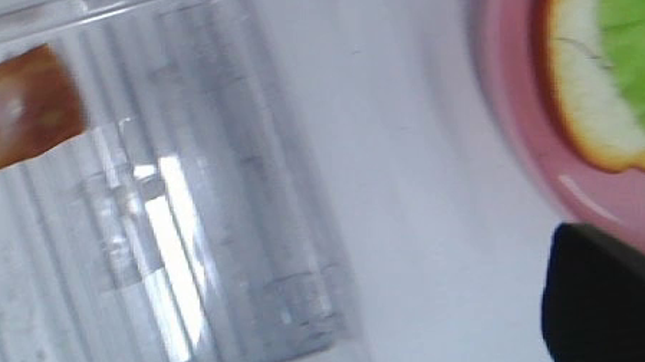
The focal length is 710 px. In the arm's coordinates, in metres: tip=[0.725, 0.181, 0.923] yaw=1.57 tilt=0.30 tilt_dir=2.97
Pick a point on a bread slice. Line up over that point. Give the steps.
Bread slice: pixel (599, 122)
Going straight down, the gripper lands at: (228, 133)
Offset right in the picture ≈ 0.153 m
Offset up in the picture ≈ 0.009 m
Picture right, in the arm's axes = (cos(yaw), sin(yaw)) = (cos(1.57), sin(1.57)) = (0.001, 1.000)
Picture up, in the arm's axes = (-sin(yaw), cos(yaw)) = (-1.000, 0.001)
Move = offset right × picture right + offset up × picture up = 0.153 × (0.001, 1.000) + 0.009 × (-1.000, 0.001) = (-0.009, 0.153) m
Target = tip + move = (0.725, 0.181) + (-0.009, 0.153) = (0.716, 0.334) m
Length of the move = √((-0.009)² + 0.153²) = 0.153 m
Already lined up (within 0.02 m)? 0.153 ≥ 0.02, so no
